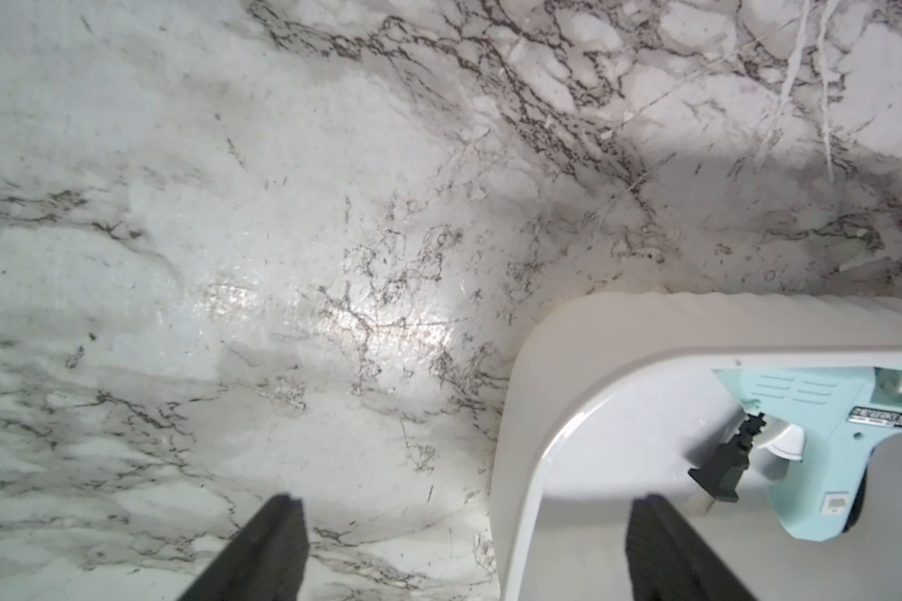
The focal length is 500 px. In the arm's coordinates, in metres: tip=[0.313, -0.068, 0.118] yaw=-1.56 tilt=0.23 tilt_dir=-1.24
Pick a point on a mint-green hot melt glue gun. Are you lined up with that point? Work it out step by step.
Mint-green hot melt glue gun: at (854, 405)
Going straight down, the gripper lands at: (397, 261)
Gap right in the image ≈ 0.189 m
Gap up in the image ≈ -0.067 m
Image right, in the arm's axes = (cos(yaw), sin(yaw)) = (cos(-1.56), sin(-1.56)) = (0.011, -1.000)
Image up, in the arm's axes = (-sin(yaw), cos(yaw)) = (1.000, 0.011)
Move = gap right * image right + gap up * image up = 0.189 * (0.011, -1.000) + (-0.067) * (1.000, 0.011) = (-0.065, -0.190) m
Goal = tip + move = (0.313, -0.068) + (-0.065, -0.190) = (0.248, -0.258) m
Length of the move = sqrt((-0.065)^2 + (-0.190)^2) = 0.201 m
Lined up (within 0.02 m)? 0.201 >= 0.02, so no
